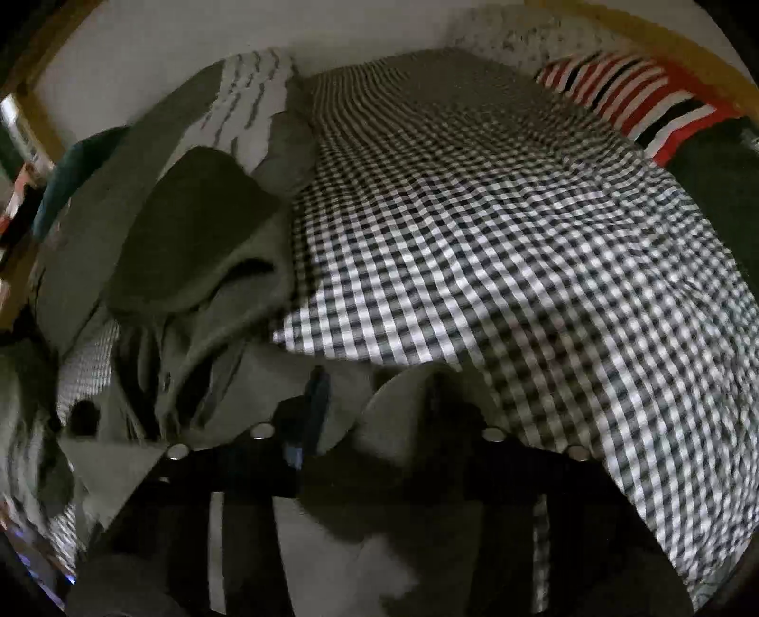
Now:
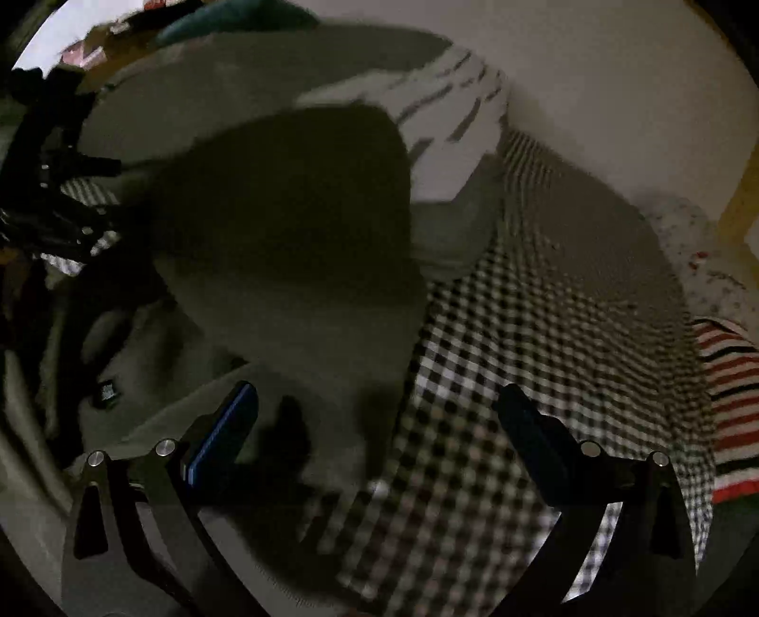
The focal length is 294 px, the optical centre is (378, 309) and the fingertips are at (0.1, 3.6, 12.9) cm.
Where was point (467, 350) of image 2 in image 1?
[331, 216]
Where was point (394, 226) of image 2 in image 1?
[246, 192]
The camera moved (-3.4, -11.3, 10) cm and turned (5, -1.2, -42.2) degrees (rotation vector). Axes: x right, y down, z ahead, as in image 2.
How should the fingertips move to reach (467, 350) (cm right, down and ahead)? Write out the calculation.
Match in image 1: (331, 216)
Lens distortion: too large to triangulate
Depth ≈ 19.6 cm
Right of the camera ≈ 6.1 cm
Down from the camera ≈ 2.9 cm
From the fingertips = (right, down, depth) − fingertips = (6.1, 2.9, 19.6) − (0.1, 3.6, 12.9) = (6.0, -0.7, 6.7) cm
Between the fingers? no
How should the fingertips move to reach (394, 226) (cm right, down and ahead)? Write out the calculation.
Match in image 1: (246, 192)
Lens distortion: too large to triangulate
Depth ≈ 19.4 cm
Right of the camera = (x − centre x) × depth / focal length = (394 − 378) × 19.4 / 294 = 1.1 cm
Down from the camera = (y − centre y) × depth / focal length = (226 − 309) × 19.4 / 294 = -5.5 cm
From the fingertips = (right, down, depth) − fingertips = (1.1, -5.5, 19.4) − (0.1, 3.6, 12.9) = (1.0, -9.1, 6.5) cm
Between the fingers? no
